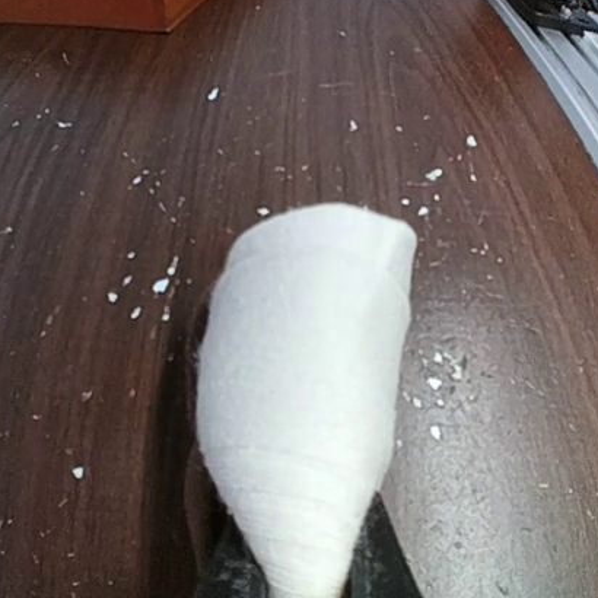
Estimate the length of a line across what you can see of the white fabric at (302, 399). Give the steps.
Actual span ≈ 3.7 cm
Edge pixels: (199, 386), (394, 411)
Apparent span = √((394 - 199)² + (411 - 386)²) = 197 px
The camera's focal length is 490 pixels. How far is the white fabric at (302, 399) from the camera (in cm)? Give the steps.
Depth = focal length × actual span / apparent span = 490 × 3.7 / 197 = 9.2 cm
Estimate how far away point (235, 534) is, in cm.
7.6
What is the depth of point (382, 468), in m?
0.080
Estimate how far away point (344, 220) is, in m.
0.103
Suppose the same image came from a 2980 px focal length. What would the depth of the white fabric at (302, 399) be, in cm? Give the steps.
Depth = focal length × actual span / apparent span = 2980 × 3.7 / 197 = 56.0 cm
